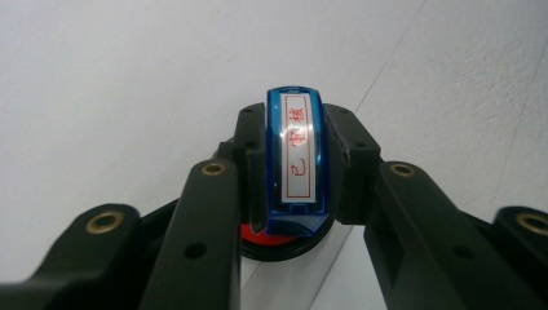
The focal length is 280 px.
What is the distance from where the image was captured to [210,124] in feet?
0.544

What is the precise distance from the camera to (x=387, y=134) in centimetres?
17.0

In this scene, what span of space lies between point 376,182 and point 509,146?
0.150 m

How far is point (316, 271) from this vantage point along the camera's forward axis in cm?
13.7

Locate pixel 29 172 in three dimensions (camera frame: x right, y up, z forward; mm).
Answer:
(-131, -9, 149)

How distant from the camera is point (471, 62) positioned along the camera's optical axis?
19.7 cm

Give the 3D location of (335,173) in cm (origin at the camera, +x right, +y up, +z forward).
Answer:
(2.0, -0.6, 8.9)

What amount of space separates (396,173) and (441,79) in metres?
0.150

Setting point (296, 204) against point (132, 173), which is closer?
point (296, 204)

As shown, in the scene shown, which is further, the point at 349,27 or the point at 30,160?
the point at 349,27

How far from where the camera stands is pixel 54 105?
165 millimetres

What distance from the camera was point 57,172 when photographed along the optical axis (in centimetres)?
15.0

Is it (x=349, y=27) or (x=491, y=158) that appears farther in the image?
(x=349, y=27)

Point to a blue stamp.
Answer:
(297,155)

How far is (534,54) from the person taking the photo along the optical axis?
0.667 feet

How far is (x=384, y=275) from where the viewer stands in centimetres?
7.5

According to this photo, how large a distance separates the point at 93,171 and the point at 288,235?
0.111 metres

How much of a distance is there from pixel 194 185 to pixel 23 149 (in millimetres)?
145
